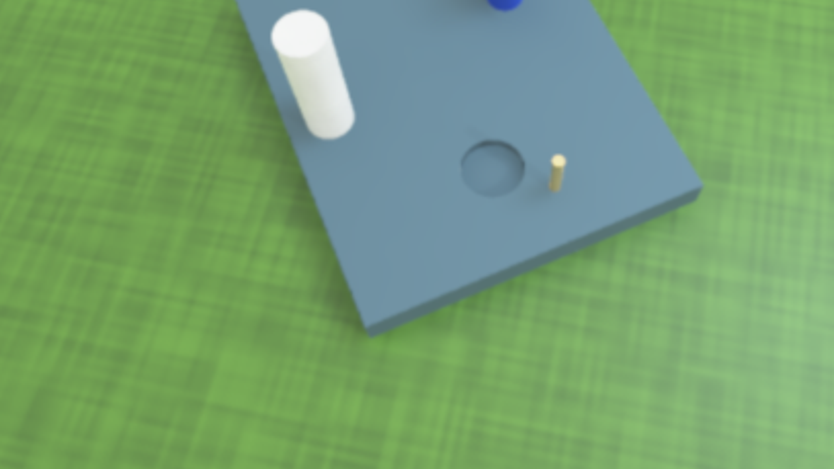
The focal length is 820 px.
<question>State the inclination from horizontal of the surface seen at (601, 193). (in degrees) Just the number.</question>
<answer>0</answer>
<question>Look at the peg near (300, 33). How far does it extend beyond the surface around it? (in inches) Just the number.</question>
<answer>2.5</answer>
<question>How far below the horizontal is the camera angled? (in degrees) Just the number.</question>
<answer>66</answer>
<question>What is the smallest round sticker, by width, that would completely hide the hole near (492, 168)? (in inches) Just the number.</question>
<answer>1.1</answer>
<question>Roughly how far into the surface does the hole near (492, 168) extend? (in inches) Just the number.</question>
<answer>0.2</answer>
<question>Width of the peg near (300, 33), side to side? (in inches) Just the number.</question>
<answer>0.8</answer>
